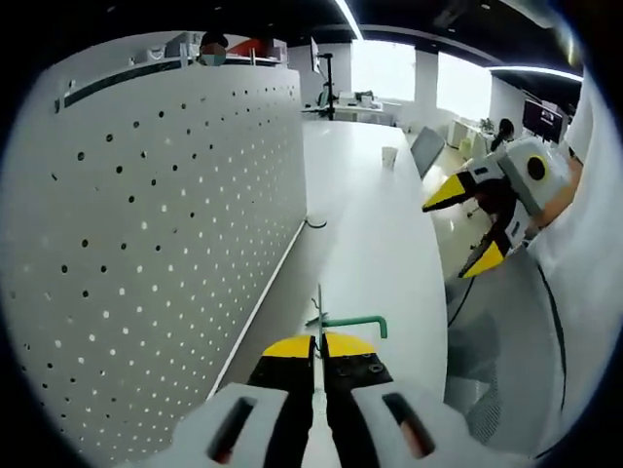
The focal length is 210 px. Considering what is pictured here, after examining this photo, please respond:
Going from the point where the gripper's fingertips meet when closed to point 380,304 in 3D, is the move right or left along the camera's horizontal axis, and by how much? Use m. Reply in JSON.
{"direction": "right", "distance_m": 0.123}

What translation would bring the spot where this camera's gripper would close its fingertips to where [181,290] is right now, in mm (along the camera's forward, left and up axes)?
(50, 134, -2)

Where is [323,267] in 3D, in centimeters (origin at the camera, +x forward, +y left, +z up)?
(42.3, -1.9, -6.0)

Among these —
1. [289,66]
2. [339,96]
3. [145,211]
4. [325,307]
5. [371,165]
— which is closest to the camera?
[145,211]

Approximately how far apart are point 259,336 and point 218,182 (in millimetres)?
250

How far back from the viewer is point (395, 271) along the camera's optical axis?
0.41 meters

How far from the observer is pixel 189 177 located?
0.16m

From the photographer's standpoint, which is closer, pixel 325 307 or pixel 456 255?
pixel 325 307

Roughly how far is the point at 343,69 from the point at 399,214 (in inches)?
201.41

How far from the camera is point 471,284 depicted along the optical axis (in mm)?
290

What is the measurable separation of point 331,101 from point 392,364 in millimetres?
2173

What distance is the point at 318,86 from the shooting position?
150.92 inches

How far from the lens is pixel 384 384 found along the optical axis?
0.05m

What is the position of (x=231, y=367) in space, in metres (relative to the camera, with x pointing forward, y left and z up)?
(0.265, 0.135, -0.207)

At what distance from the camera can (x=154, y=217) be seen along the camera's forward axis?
0.13 meters

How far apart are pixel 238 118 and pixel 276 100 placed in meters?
0.11

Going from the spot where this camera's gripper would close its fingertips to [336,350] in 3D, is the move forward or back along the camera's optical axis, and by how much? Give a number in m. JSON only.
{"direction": "back", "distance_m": 0.044}

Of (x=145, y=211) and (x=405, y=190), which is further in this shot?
(x=405, y=190)

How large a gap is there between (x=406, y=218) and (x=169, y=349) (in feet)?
1.94

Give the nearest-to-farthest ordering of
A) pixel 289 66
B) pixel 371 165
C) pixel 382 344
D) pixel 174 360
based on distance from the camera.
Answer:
pixel 174 360
pixel 382 344
pixel 371 165
pixel 289 66

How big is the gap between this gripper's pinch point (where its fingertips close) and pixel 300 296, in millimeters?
255

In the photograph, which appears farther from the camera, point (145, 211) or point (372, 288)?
point (372, 288)

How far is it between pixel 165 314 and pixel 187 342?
55mm

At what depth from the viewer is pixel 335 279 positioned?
1.311ft

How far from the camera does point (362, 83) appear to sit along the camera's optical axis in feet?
12.59

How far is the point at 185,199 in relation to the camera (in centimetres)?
16.4

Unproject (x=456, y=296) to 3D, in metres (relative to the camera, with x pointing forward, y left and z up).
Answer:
(0.326, -0.280, -0.115)
